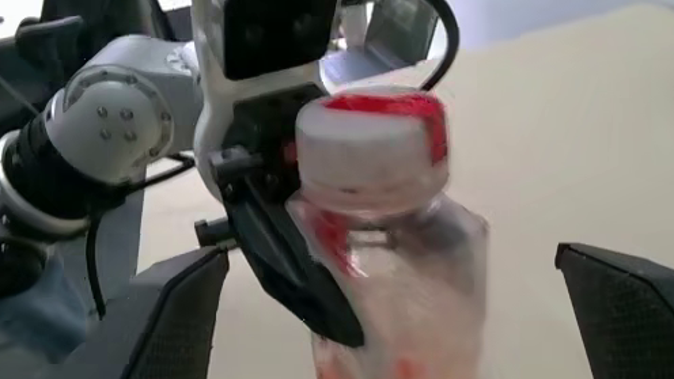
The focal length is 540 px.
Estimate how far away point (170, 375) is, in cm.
7.2
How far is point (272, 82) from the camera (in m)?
0.20
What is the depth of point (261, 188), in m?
0.19
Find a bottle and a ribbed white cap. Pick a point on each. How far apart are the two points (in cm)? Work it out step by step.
Bottle: pixel (402, 249), depth ≈ 14.0 cm
Ribbed white cap: pixel (368, 144), depth ≈ 12.7 cm
Difference in the image plane ≈ 2.7 cm
Depth difference = 14.0 - 12.7 = 1.3 cm
Total distance = √(difference in the image plane² + depth difference²) = √(2.7² + 1.3²) = 3.0 cm
